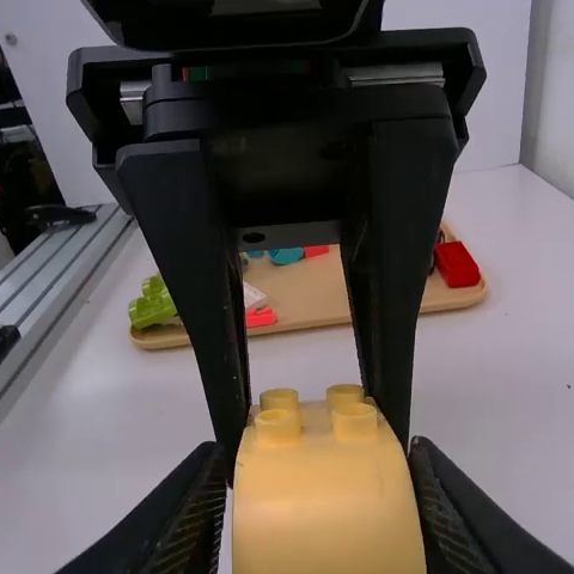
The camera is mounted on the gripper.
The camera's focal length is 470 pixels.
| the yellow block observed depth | 80 mm |
